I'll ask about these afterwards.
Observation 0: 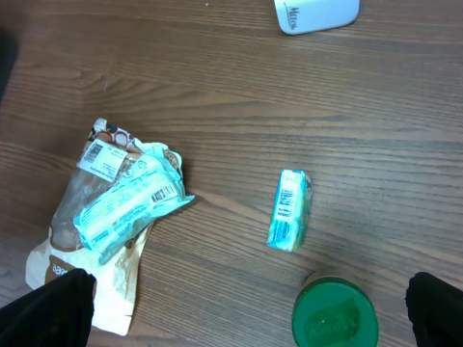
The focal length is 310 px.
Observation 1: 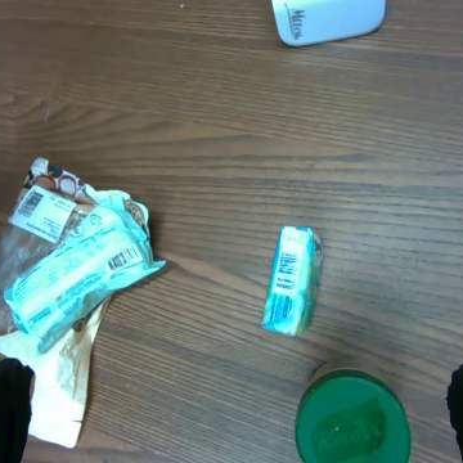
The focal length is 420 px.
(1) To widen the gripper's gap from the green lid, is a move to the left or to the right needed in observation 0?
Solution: Left
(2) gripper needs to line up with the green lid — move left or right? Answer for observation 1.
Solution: Right
